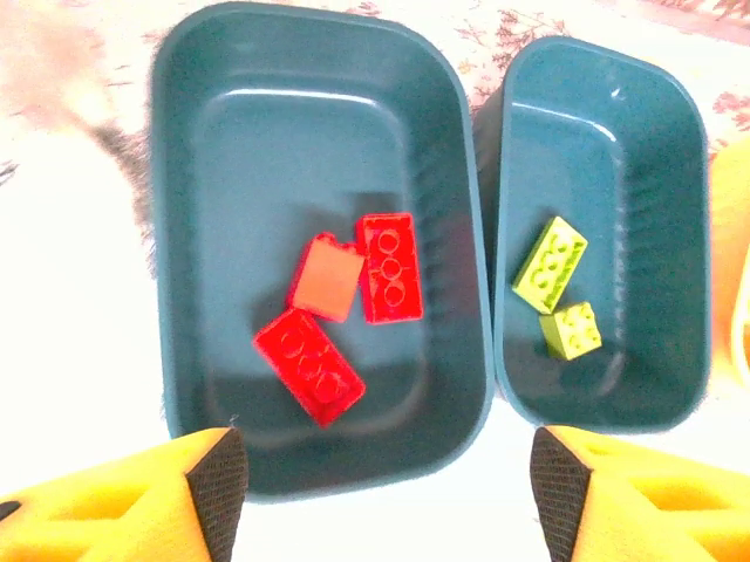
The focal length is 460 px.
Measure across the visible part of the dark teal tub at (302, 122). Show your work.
Physical size ~ 16.3 cm
Opposite edges: (157, 258), (481, 237)
Apparent size = sqrt((481 - 157)**2 + (258 - 237)**2) = 325 px
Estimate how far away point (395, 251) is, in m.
0.28
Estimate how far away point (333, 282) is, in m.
0.26
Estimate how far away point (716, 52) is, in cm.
42.9
